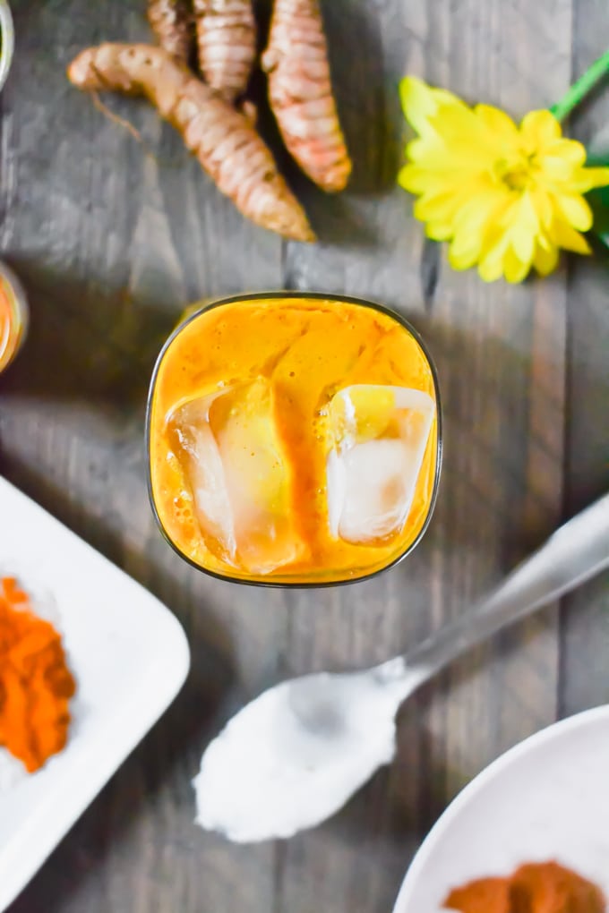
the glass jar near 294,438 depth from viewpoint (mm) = 318
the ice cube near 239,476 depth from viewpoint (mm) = 314
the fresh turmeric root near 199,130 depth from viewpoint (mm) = 354
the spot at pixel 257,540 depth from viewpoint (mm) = 317
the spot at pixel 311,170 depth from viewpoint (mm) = 359
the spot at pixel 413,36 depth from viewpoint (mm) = 368
